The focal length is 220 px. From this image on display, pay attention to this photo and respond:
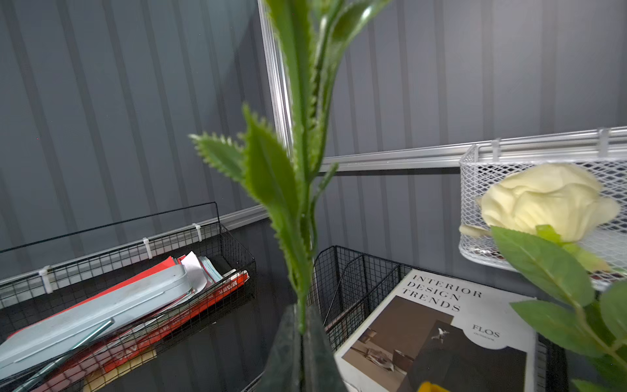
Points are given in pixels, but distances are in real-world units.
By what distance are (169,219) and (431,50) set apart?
0.544 metres

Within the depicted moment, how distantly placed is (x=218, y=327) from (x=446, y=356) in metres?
0.463

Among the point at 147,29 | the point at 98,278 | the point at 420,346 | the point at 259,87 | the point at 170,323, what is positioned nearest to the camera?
the point at 420,346

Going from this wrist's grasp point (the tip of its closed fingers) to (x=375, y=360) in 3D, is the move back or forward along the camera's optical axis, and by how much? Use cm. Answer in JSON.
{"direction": "forward", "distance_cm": 16.8}

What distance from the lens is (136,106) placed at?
0.399 meters

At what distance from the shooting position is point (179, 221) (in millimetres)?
451

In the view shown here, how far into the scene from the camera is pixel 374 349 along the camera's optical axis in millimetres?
277

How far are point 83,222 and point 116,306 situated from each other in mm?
177

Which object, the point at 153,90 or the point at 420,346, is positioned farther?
the point at 153,90

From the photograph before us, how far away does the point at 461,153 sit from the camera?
0.321 meters

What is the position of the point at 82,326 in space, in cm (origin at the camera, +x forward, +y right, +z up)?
(25.3, -25.5, -14.5)

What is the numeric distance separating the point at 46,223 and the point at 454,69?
0.654m

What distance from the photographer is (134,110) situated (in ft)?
1.305

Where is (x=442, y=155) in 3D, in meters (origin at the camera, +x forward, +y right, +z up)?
(0.347, 0.220, 0.053)

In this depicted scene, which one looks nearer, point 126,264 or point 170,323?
point 170,323

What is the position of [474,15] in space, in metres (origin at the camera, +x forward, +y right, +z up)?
(0.300, 0.234, 0.225)

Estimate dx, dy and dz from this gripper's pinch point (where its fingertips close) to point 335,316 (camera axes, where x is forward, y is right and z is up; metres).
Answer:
(0.554, 0.087, -0.291)

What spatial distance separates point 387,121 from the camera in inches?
16.61

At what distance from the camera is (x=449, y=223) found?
371mm

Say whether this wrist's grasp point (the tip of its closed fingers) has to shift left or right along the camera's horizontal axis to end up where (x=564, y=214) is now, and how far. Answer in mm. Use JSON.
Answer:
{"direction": "right", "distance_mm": 173}

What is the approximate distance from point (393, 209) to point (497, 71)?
0.252 metres

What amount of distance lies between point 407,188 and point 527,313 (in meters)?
0.262

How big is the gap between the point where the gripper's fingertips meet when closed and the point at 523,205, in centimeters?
17.9

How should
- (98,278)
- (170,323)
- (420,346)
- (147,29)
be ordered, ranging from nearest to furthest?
(420,346)
(170,323)
(98,278)
(147,29)

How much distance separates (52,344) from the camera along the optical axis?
0.790ft

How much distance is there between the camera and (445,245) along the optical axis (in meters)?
0.384

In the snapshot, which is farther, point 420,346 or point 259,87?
point 259,87
